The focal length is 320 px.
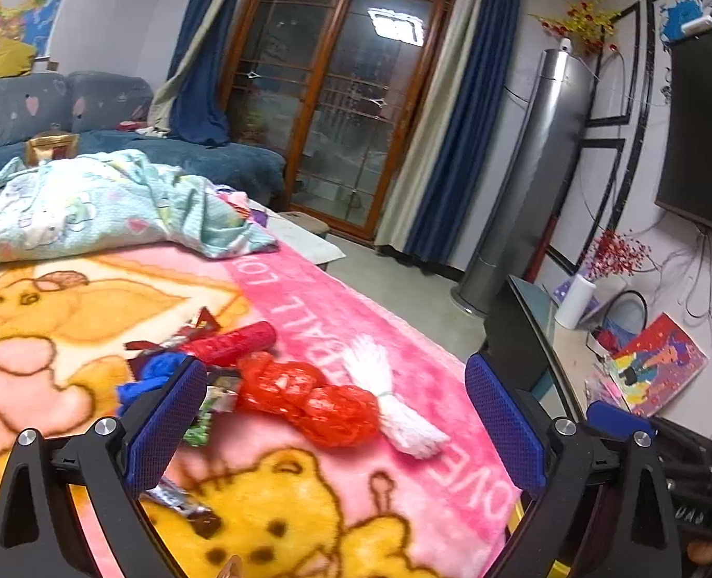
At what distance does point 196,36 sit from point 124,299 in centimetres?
250.2

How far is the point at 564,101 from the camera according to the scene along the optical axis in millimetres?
1352

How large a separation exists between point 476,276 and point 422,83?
4.739 ft

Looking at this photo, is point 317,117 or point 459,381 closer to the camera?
point 459,381

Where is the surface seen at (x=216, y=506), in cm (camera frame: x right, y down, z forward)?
(-8.7, 14.3, 15.9)

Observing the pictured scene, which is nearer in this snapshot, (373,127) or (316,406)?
(316,406)

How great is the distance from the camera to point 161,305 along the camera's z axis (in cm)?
30.7

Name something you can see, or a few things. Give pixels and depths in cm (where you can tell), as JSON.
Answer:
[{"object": "crumpled red net bag", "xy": [312, 400]}, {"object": "tall grey tower", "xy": [525, 176], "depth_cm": 159.9}, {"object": "light blue quilt", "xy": [72, 208], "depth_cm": 30.4}, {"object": "blue sofa", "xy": [20, 114]}, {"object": "pink cartoon blanket", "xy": [312, 510], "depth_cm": 18.1}, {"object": "TV", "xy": [708, 135]}]

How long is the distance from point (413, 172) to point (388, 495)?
2.034 m

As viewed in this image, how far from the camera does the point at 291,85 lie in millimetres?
2153

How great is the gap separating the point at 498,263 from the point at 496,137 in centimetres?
87.6

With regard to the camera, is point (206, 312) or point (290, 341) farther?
point (290, 341)

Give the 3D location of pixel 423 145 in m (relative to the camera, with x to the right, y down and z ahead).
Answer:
(0.447, -0.917, 1.896)

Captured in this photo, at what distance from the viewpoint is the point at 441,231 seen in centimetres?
209.3

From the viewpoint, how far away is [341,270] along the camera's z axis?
1.903 m

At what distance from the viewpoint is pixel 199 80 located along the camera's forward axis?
1.895 metres

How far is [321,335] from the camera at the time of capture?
36.7 centimetres

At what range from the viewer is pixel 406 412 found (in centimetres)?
26.3
